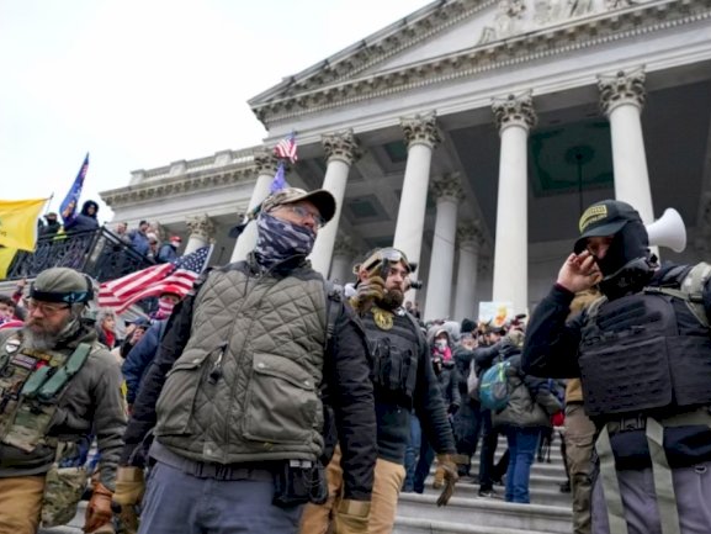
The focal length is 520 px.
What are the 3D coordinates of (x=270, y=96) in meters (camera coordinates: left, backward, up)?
(3.34, -20.09, 6.65)

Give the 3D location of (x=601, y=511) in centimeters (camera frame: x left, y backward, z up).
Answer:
(-91, -194, -91)

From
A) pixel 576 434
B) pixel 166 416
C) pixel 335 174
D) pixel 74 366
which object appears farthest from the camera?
pixel 335 174

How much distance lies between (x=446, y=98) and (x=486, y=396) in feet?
44.4

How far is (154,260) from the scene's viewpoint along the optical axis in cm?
1577

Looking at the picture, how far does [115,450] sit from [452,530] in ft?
9.90

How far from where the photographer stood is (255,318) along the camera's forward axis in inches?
86.1

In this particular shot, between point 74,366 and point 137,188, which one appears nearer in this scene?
point 74,366

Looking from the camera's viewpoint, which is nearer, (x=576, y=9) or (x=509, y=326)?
(x=509, y=326)

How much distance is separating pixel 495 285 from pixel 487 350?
713cm

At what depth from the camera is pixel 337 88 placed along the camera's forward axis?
18754mm

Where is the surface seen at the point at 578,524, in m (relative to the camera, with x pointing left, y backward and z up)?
(-1.59, -3.72, -1.83)

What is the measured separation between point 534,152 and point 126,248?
14682 mm

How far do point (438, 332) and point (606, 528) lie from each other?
5.82 m

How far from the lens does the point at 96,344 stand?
10.2ft

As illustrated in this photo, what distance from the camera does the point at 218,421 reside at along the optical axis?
6.45ft

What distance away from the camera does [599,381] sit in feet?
6.77

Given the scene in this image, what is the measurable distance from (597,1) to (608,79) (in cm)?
340

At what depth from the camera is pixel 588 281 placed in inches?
91.4

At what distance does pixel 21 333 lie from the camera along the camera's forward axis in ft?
9.76

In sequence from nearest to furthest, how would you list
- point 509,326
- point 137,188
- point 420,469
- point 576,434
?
point 576,434, point 420,469, point 509,326, point 137,188

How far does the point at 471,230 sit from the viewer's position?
2076 cm

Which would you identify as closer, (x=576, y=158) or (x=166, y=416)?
(x=166, y=416)
